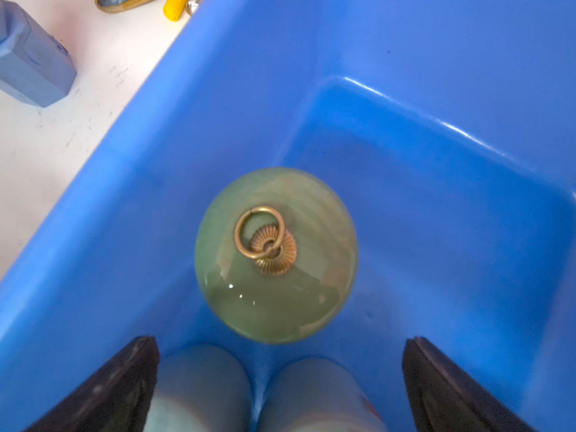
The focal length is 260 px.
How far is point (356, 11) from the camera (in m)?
0.192
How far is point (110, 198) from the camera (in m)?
0.107
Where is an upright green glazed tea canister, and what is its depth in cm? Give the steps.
Location: (279, 307)
Edges: (216, 315), (337, 195)
Size in the image = √((337 - 216)² + (315 - 195)²) = 170 px
Real size ≈ 8.0 cm
Depth = focal length × real size / size in the image = 260 × 8.0 / 170 = 12.2 cm
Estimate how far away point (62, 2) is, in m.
0.272
